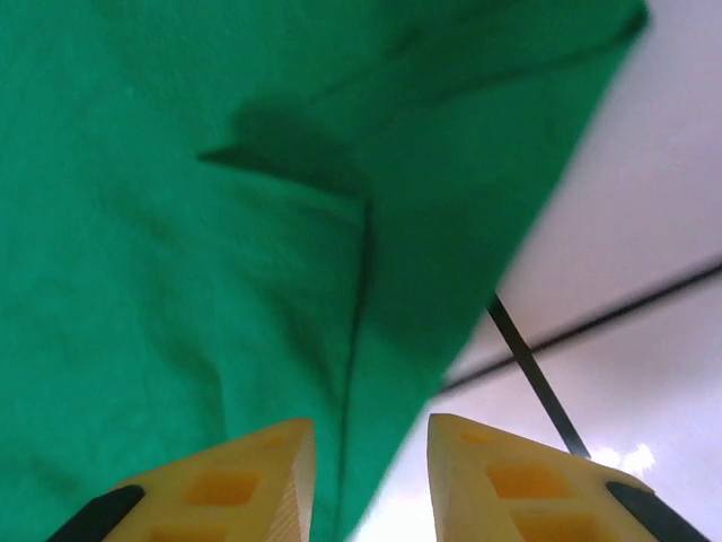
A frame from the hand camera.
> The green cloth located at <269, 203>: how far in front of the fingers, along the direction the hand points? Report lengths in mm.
52
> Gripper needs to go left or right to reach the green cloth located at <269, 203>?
left
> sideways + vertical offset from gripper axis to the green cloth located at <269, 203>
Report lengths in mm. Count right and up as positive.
[-28, 35]
